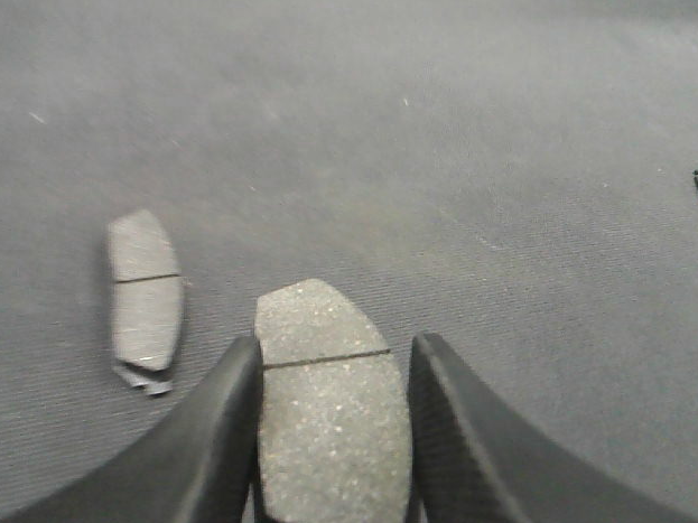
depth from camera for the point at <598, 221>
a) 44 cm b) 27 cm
a
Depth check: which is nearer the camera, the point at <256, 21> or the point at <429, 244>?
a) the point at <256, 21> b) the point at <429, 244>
b
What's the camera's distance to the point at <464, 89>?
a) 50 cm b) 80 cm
a
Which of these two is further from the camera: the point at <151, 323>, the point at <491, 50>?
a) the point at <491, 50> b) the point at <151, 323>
a
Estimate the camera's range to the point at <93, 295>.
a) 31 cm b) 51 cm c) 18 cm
a
